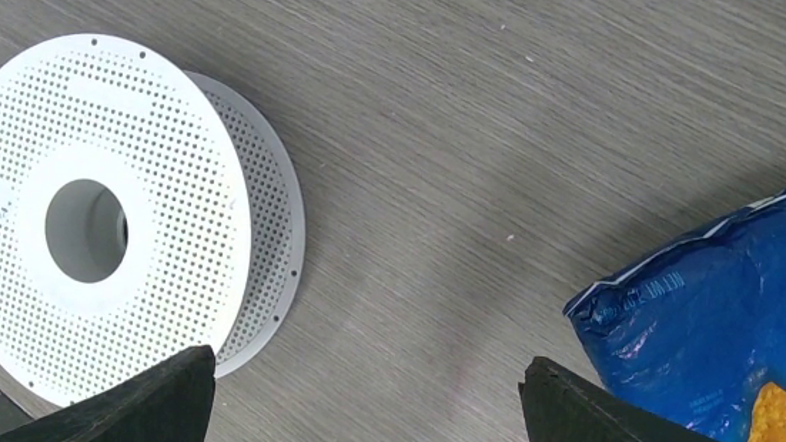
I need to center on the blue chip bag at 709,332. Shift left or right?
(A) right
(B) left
A
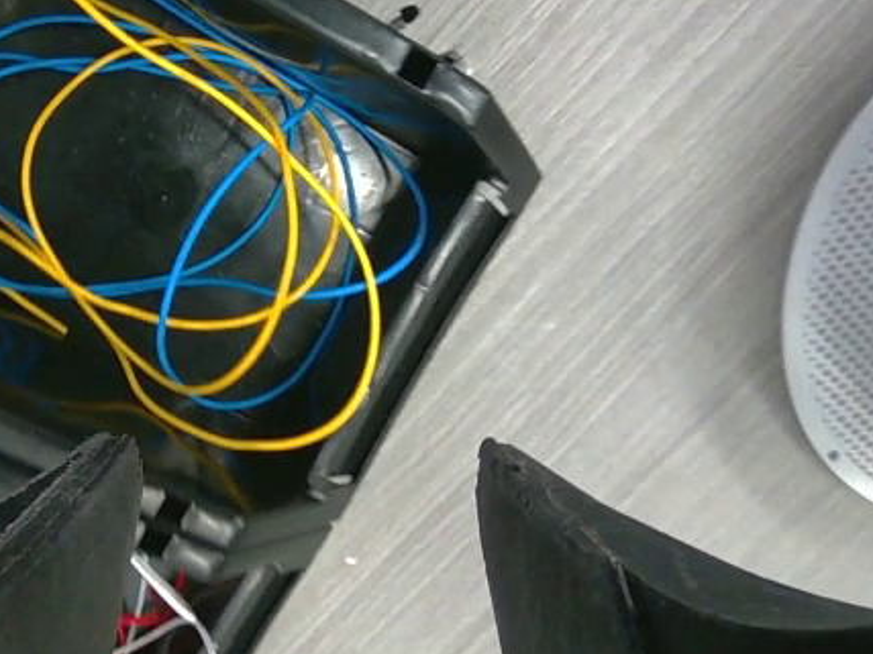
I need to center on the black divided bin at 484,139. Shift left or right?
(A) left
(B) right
B
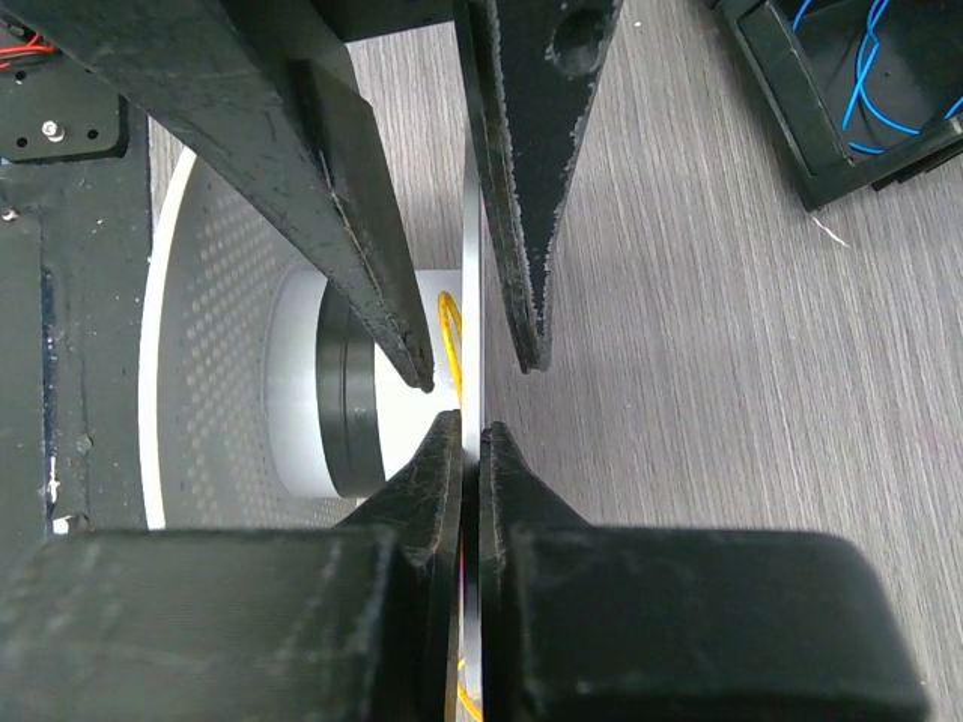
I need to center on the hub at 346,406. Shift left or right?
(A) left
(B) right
A
